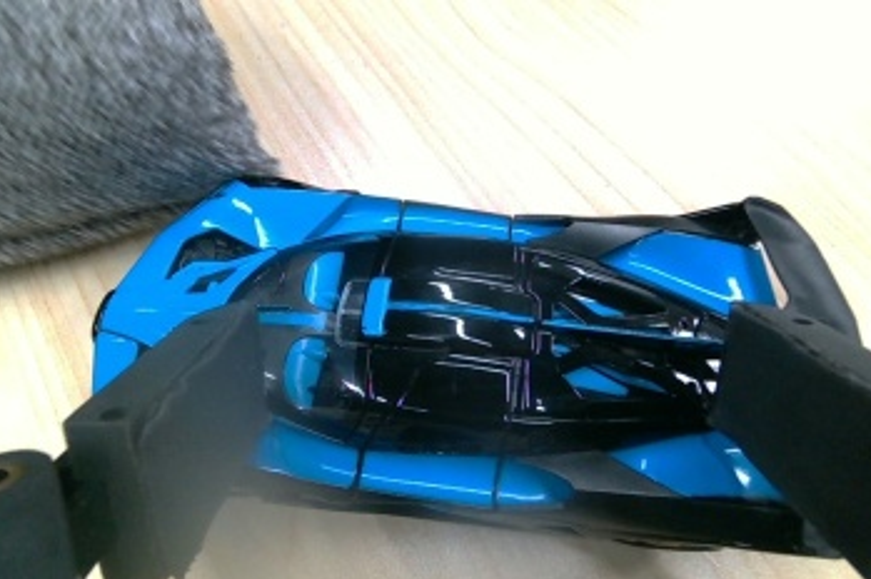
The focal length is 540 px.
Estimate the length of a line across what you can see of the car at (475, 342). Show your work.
True size ≈ 6.2 cm
Opposite edges: (467, 519), (482, 213)
Size in pixels = √((482 - 467)² + (519 - 213)²) = 306 px
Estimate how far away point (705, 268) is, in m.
0.11
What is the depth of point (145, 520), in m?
0.06
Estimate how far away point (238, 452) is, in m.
0.08
